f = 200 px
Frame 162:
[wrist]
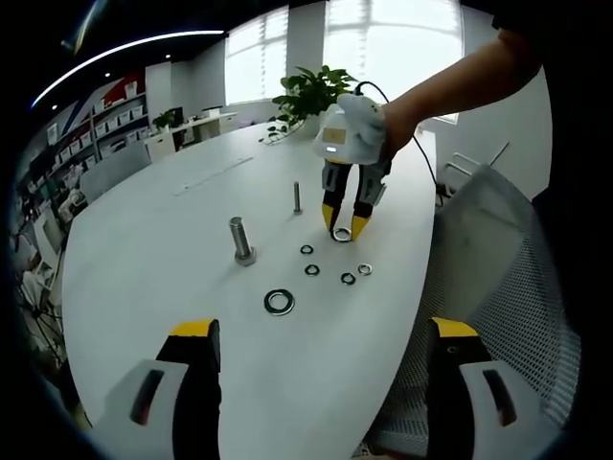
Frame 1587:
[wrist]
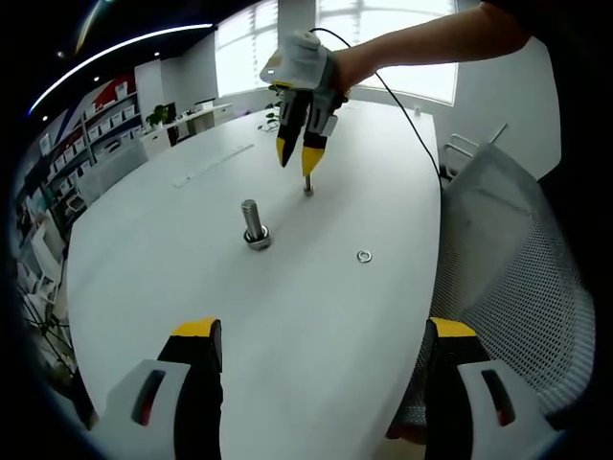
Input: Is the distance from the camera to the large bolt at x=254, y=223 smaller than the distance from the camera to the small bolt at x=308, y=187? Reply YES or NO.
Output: YES.
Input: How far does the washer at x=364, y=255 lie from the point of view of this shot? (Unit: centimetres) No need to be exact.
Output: 25cm.
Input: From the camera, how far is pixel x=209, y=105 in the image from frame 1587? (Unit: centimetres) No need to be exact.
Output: 236cm.
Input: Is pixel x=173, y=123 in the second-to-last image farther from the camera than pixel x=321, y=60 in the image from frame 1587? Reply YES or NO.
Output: YES.
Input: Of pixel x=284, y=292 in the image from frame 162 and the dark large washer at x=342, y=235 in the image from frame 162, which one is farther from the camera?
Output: The dark large washer at x=342, y=235 in the image from frame 162.
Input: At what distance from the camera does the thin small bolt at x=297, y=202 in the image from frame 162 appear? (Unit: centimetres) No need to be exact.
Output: 35cm.
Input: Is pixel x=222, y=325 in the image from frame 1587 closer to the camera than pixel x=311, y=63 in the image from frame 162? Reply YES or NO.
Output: YES.
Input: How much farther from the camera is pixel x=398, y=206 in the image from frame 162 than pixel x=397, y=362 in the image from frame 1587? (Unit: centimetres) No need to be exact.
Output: 24cm.
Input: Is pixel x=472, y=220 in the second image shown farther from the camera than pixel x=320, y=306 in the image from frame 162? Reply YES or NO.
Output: YES.
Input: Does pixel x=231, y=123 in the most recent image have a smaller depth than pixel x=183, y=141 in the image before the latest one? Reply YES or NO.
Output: YES.
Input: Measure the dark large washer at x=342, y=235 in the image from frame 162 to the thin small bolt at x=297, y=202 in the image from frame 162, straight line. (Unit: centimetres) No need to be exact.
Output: 10cm.
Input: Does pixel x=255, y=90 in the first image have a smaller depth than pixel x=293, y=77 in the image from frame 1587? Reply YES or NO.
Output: NO.
